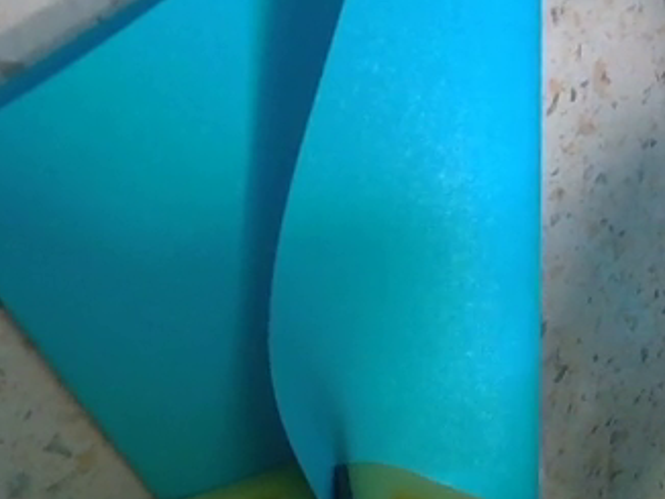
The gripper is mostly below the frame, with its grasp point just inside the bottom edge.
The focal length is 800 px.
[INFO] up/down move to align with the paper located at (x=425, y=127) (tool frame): 0.042 m up
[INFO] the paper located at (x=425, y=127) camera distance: 0.085 m
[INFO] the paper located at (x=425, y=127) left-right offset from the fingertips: 0.009 m to the right
